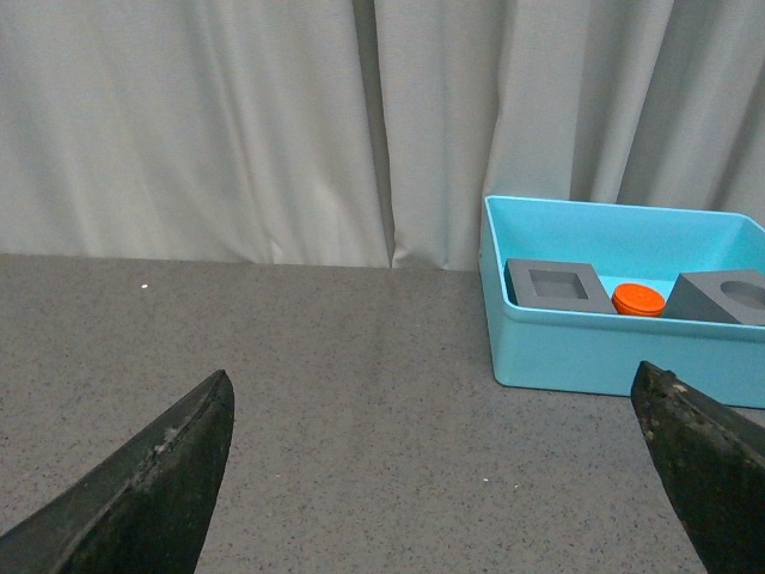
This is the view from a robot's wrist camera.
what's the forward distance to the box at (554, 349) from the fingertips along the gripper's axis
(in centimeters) 27.0
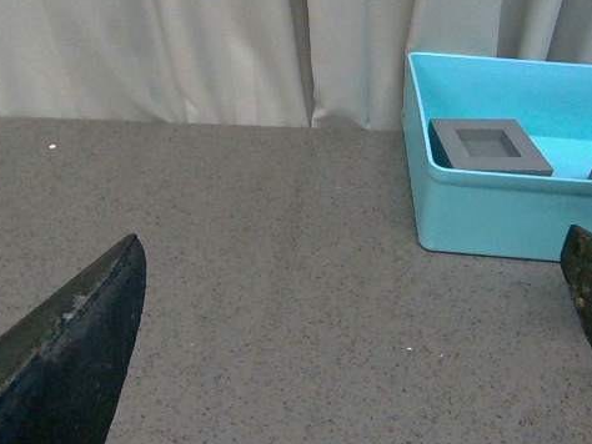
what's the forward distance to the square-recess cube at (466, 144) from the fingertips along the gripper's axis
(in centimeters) 35.5
